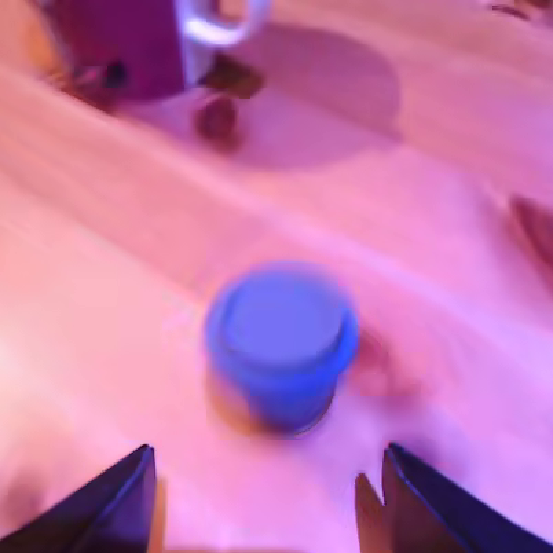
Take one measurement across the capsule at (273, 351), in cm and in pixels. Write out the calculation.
Real span ~ 3.6 cm
Edges: (237, 388), (339, 286)
Span in the image = sqrt((339 - 237)**2 + (388 - 286)**2) = 144 px
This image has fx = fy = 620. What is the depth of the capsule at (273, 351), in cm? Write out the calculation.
Depth = focal length * real span / span in the image = 620 * 3.6 / 144 = 15.5 cm
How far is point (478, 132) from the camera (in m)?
0.244
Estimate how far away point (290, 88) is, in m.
0.267
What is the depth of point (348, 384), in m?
0.186
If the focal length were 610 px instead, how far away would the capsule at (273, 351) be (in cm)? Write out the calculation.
Depth = focal length * real span / span in the image = 610 * 3.6 / 144 = 15.2 cm
